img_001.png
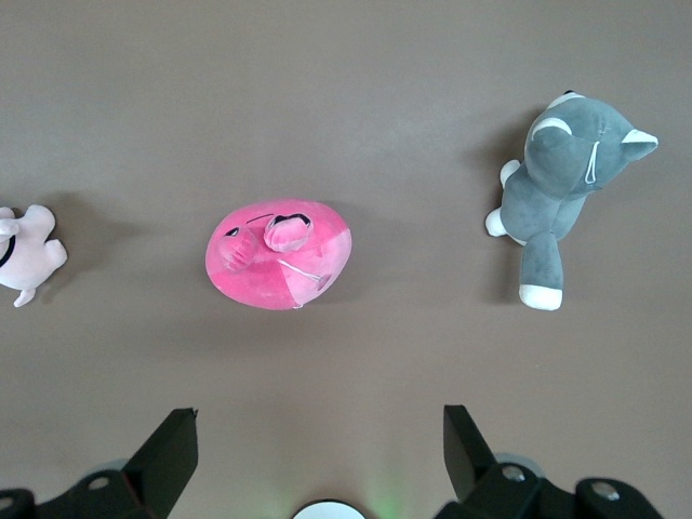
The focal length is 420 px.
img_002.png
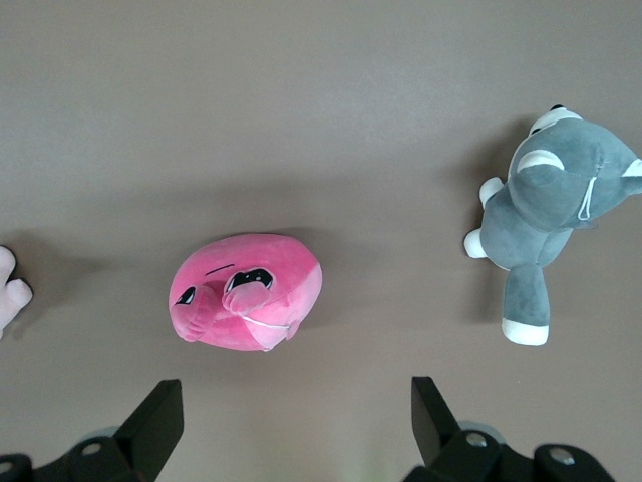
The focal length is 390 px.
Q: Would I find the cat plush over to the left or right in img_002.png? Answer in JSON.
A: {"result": "right"}
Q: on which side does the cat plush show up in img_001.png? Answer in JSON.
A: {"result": "left"}
